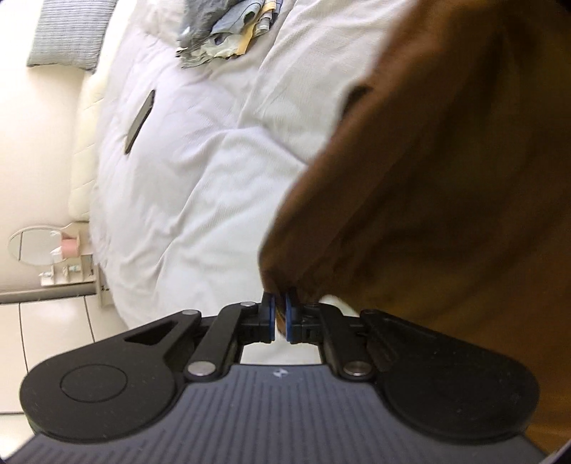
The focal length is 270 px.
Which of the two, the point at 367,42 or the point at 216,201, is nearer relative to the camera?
the point at 367,42

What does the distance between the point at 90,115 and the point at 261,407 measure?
1278mm

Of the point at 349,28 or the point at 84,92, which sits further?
the point at 84,92

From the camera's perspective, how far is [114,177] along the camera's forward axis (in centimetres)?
57.6

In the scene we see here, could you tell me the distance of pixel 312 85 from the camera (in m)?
0.281

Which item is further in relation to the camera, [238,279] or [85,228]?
[85,228]

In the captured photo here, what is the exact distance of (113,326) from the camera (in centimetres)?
162.2

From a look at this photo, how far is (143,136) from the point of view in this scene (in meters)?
0.455

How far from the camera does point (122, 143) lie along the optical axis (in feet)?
1.808

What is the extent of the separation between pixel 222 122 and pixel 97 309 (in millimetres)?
1984

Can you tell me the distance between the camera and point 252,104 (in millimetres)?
338

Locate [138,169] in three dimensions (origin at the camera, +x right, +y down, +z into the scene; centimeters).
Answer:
(-28.7, -12.0, 48.4)

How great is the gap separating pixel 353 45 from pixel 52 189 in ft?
5.230

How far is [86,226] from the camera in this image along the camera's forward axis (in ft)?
4.495

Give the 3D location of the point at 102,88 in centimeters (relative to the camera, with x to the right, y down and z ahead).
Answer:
(-72.5, -57.1, 80.5)

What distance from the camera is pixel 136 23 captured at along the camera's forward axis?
1.948ft

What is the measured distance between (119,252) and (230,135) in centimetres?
49.9

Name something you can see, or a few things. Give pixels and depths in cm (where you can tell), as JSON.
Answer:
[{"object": "brown garment", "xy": [445, 178]}, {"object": "bed", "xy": [200, 186], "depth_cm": 42.0}, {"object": "dark phone", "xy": [139, 121], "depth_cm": 48.2}]
